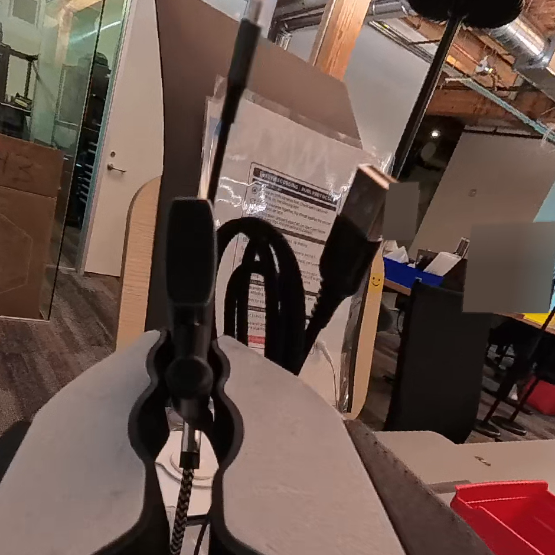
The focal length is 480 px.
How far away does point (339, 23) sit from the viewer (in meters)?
3.21

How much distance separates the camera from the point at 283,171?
1.706 feet

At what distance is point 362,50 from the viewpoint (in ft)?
18.75

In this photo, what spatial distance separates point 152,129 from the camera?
4090mm

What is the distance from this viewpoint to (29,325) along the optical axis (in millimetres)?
2547

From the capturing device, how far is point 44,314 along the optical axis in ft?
8.79

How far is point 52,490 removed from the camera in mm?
68

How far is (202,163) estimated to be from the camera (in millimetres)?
460

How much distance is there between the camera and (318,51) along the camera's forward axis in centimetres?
325.5

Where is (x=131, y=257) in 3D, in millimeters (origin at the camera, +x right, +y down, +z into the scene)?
(-133, -15, 418)
